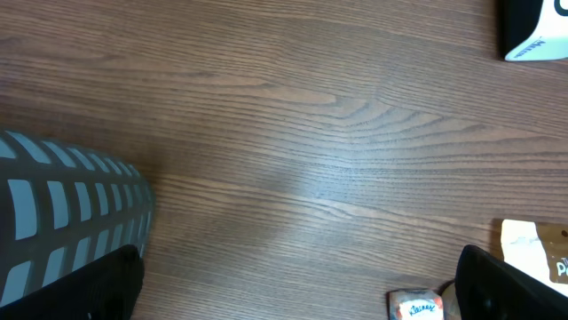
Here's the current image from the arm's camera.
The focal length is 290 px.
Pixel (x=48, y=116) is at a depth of 0.327 meters.
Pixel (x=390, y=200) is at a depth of 0.340 meters.
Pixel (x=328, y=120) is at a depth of 0.341 meters.
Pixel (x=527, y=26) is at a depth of 0.312 meters.
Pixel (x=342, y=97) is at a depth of 0.343 meters.
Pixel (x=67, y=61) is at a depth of 0.330 meters.
